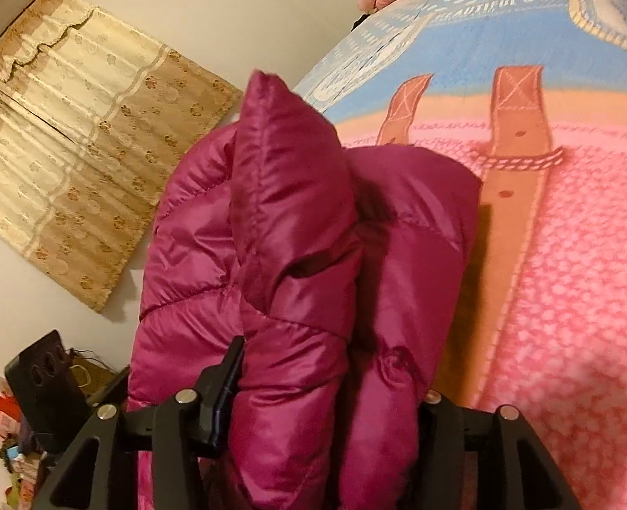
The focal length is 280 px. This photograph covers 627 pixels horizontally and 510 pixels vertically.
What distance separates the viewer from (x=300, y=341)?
2.74 inches

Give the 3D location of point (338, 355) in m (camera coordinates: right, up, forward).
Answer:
(0.007, -0.026, 0.070)

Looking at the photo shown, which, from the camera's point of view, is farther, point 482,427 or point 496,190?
point 496,190

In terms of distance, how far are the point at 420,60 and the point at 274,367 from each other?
309mm

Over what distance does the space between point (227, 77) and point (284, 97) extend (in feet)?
5.721

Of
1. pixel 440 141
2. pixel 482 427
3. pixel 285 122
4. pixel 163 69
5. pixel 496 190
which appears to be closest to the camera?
pixel 482 427

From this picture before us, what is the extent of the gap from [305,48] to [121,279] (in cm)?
193.1

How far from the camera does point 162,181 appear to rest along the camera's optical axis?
1.311 meters

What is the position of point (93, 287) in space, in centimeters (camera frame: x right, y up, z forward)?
(-120.5, -16.0, 117.8)

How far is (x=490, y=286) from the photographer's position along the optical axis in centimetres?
9.5

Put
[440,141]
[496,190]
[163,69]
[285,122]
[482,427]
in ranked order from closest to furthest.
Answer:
1. [482,427]
2. [285,122]
3. [496,190]
4. [440,141]
5. [163,69]

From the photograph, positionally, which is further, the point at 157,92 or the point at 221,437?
the point at 157,92

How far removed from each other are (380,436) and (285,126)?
0.095m

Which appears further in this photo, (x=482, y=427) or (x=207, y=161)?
(x=207, y=161)

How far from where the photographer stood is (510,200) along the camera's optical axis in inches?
4.03

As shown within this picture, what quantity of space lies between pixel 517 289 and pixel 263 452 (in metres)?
0.101

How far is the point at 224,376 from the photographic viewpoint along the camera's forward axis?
0.255ft

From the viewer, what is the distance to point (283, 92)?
0.085 meters

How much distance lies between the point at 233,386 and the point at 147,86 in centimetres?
169.8

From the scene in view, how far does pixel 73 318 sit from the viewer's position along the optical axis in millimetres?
1130

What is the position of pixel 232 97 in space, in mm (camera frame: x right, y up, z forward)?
(-463, 932, 1411)

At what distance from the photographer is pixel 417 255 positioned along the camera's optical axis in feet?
0.285

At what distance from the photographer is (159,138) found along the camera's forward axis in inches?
49.30
